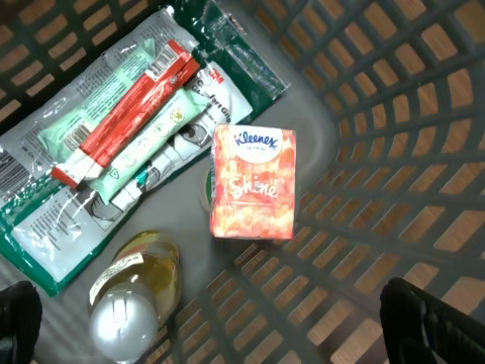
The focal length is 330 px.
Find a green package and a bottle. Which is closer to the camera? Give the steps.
Green package: at (63, 137), depth ≈ 27.1 cm
Bottle: at (134, 293), depth ≈ 15.4 cm
Depths: 15.4 < 27.1
Answer: bottle
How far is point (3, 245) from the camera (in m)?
0.276
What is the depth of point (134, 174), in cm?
29.2
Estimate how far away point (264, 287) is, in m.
0.234
